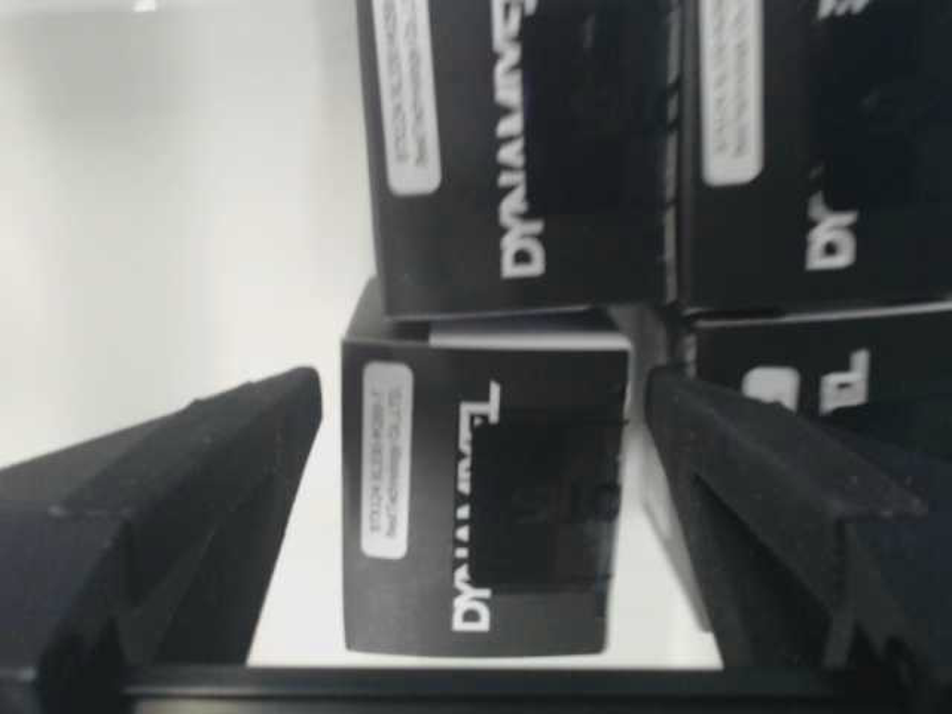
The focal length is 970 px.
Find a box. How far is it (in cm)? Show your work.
Position in the image: (484, 424)
Opposite edges: (463, 655), (488, 322)
Size in pixels = sqrt((488 - 463)^2 + (655 - 322)^2) = 334 px
Real size ≈ 5.8 cm
Distance from the camera = focal length * real size / size in pixels = 970 * 5.8 / 334 = 16.8 cm
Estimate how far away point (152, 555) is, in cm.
9.1
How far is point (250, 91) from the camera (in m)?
0.191
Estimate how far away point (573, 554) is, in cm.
16.1
